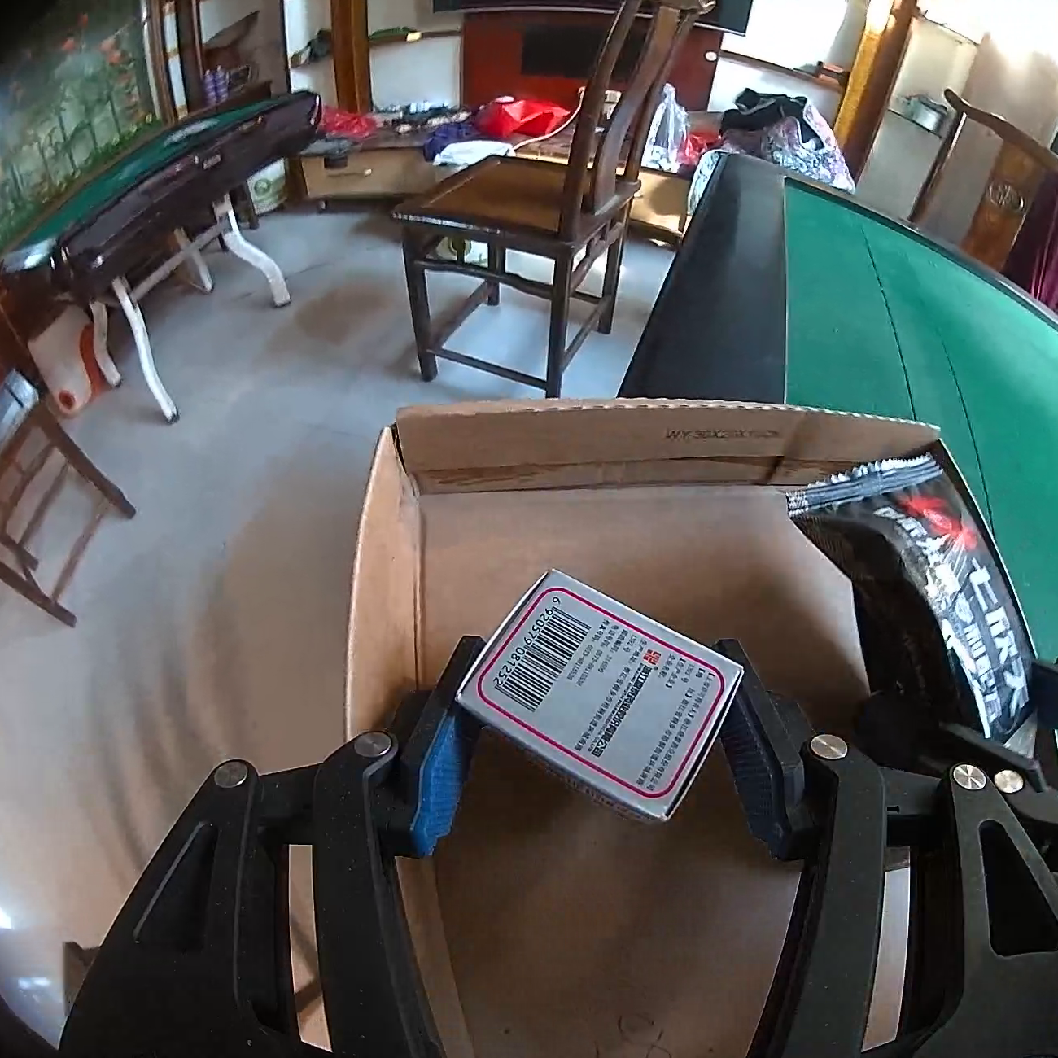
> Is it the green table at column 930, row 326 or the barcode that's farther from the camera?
The green table.
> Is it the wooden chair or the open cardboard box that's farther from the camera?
The wooden chair.
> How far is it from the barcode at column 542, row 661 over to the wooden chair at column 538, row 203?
Roughly 102.9 cm.
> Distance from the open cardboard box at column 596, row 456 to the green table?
Roughly 32.3 cm.
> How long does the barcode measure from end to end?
Roughly 2.0 cm.
